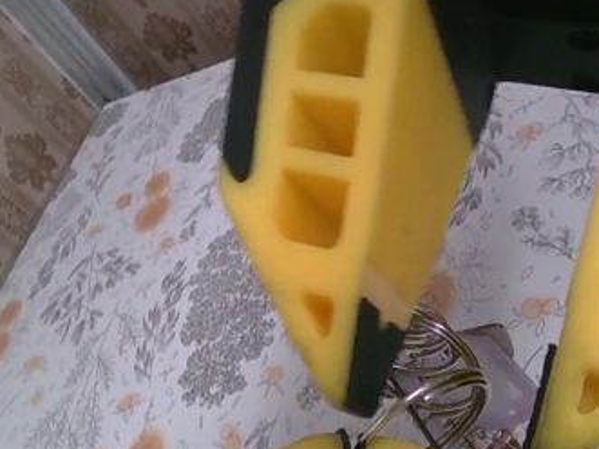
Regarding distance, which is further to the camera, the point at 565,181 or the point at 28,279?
the point at 28,279

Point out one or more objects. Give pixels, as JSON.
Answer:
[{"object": "keyring", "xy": [453, 363]}, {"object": "dull purple tag", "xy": [502, 373]}]

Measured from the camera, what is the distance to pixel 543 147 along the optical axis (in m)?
0.442

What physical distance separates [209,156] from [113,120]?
8.42 inches

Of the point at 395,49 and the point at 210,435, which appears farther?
the point at 210,435

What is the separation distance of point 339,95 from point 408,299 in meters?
0.037

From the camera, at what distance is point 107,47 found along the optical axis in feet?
2.835

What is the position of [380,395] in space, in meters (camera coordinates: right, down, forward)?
(0.013, 0.026, 0.108)

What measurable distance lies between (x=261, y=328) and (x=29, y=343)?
24.2 centimetres

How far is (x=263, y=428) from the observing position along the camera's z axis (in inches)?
16.37

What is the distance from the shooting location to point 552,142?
0.441 meters

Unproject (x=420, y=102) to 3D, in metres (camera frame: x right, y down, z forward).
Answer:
(0.018, -0.018, 0.105)

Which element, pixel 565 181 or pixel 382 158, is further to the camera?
pixel 565 181

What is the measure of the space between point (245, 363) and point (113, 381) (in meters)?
0.117

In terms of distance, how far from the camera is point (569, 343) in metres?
0.083

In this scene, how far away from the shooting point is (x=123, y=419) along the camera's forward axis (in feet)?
1.585

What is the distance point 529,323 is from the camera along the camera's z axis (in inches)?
14.48

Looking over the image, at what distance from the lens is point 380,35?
0.095m
